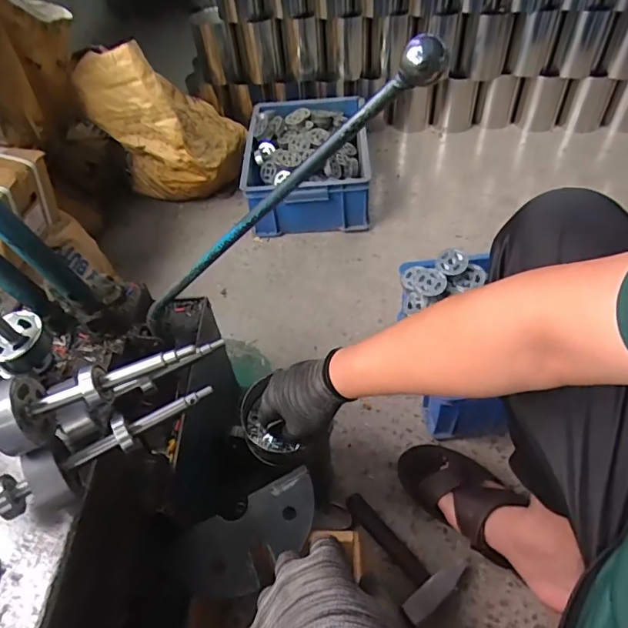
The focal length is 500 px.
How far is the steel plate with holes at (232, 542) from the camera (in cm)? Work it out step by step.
Edge pixels: (180, 574), (314, 499)
Physical size ≈ 17.9 cm
Apparent size = √((314 − 180)² + (574 − 499)²) = 154 px
Depth = focal length × physical size / apparent size = 500 × 17.9 / 154 = 58.1 cm
